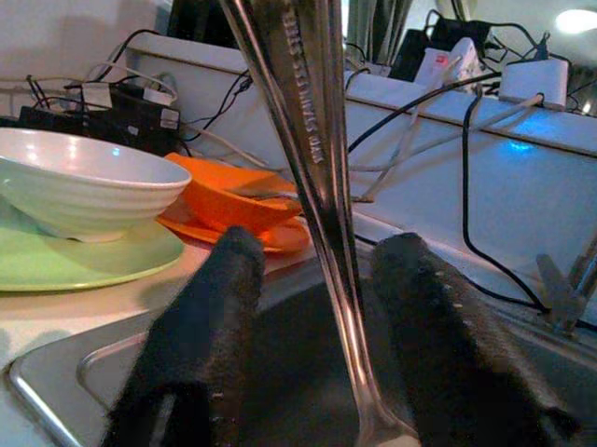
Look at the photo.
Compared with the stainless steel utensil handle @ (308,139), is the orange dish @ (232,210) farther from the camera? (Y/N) Y.
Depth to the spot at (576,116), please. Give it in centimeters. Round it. 41 cm.
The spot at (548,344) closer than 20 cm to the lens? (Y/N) N.
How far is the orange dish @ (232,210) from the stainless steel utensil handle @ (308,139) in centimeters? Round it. 30 cm.
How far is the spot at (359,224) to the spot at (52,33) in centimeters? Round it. 66 cm.
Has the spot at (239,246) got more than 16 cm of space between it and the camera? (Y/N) N.
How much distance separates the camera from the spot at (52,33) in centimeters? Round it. 68 cm.
